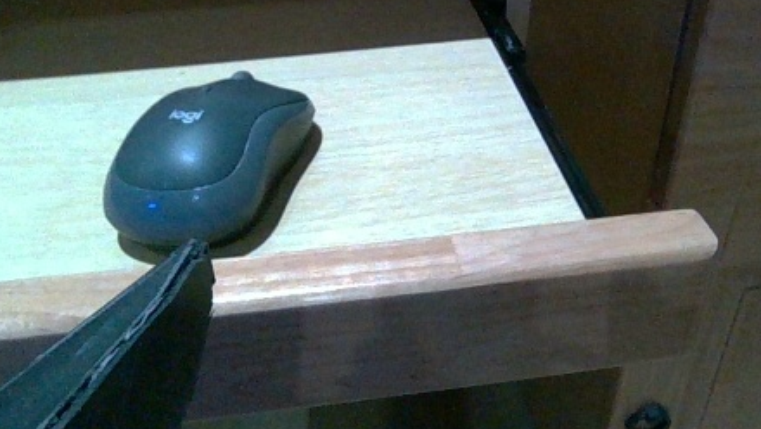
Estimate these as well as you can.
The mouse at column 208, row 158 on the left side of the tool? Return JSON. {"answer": true}
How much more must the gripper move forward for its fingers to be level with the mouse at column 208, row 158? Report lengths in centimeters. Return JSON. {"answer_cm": 10.5}
